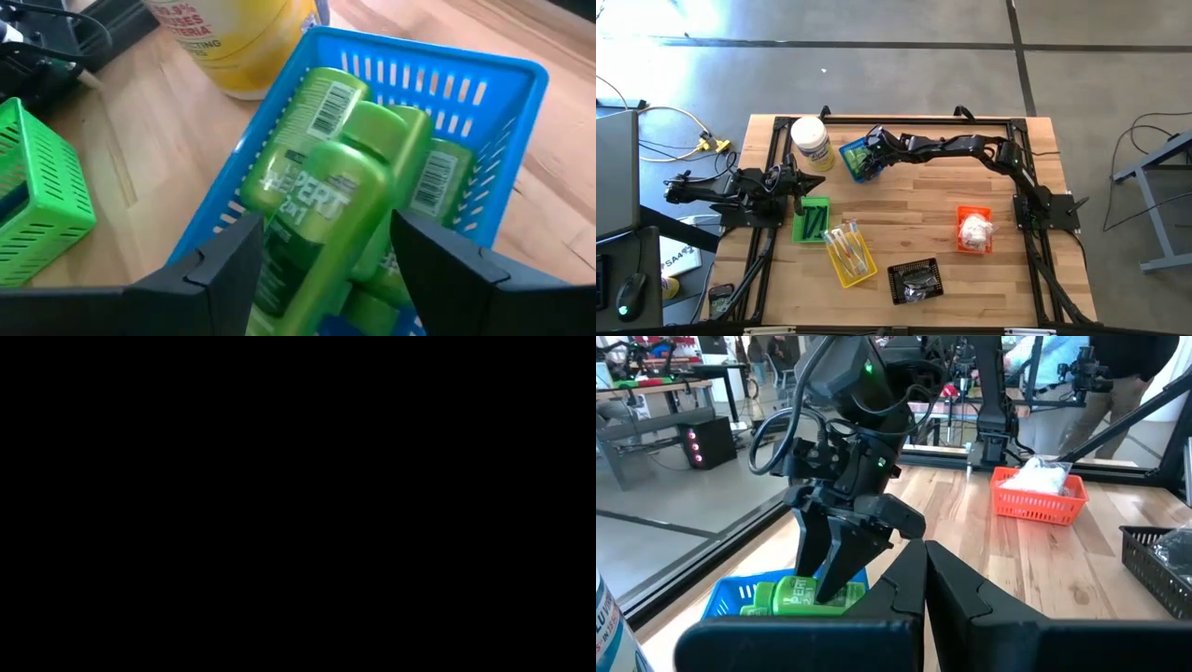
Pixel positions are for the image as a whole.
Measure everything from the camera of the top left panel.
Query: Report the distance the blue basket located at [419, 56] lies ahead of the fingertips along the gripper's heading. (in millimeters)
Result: About 52 mm
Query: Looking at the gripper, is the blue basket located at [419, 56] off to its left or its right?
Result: Right
